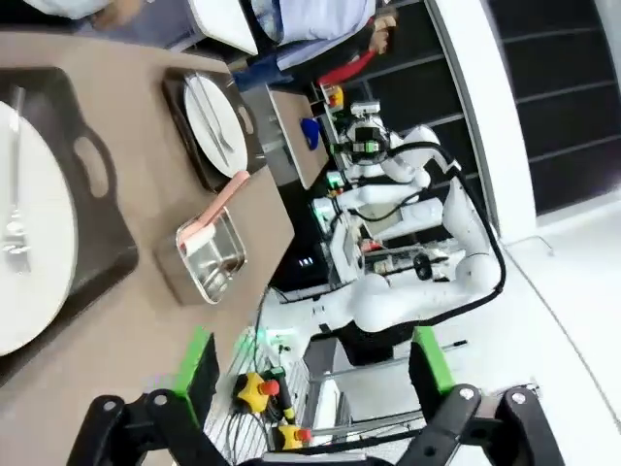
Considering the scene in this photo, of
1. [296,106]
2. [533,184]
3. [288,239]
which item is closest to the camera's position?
[288,239]

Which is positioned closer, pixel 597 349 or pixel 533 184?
pixel 597 349

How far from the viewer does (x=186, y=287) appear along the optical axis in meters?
0.489

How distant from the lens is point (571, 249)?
3.502 m

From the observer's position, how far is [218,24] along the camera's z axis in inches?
41.23

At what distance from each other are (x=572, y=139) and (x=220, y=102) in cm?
480.4

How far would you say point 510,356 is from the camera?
280.8 cm

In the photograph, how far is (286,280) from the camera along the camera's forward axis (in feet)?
10.047

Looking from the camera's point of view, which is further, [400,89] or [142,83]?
[400,89]

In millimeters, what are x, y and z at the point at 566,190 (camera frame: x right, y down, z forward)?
(3563, -661, 3958)

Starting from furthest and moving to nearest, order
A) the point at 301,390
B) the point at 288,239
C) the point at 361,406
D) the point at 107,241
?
the point at 361,406, the point at 301,390, the point at 288,239, the point at 107,241

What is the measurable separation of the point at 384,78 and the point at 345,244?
2.852 m

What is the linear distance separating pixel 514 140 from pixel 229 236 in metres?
4.412

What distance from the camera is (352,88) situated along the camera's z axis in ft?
14.253

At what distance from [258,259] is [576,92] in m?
4.857

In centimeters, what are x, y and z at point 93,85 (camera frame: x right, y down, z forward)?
(-32.4, -22.8, 42.5)

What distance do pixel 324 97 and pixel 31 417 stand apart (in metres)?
4.292

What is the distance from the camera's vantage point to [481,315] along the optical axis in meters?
3.434

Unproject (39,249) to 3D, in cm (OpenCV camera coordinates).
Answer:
(-27.7, 1.1, 28.7)

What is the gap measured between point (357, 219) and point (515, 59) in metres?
3.008

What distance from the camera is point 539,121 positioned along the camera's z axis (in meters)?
3.696

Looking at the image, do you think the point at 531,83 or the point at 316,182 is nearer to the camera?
the point at 316,182

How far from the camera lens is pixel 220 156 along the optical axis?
0.762 m
